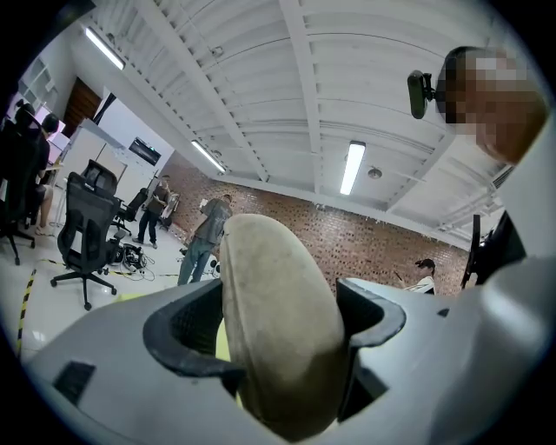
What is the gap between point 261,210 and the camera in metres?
3.326

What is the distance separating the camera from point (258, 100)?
150.3 cm

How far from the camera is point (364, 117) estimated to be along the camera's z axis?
46.81 inches

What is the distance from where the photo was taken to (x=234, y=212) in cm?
353.2

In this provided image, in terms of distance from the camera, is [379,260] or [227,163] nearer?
[379,260]

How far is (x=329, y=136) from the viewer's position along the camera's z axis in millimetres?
1693

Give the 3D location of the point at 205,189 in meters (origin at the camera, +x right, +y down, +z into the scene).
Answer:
(-2.558, -0.974, 4.226)

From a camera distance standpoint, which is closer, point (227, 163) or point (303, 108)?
point (303, 108)

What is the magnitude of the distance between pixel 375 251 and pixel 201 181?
577.9 centimetres

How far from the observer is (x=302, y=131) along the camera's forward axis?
182.2cm

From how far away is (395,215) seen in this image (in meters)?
2.340

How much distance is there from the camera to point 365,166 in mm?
1906

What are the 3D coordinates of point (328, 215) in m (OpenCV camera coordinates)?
(1.133, -0.054, 2.816)

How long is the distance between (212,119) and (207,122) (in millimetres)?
231

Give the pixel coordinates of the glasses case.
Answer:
(279, 322)

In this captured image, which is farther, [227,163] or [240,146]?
[227,163]

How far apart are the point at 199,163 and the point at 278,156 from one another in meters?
2.736

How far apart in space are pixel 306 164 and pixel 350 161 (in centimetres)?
122.1
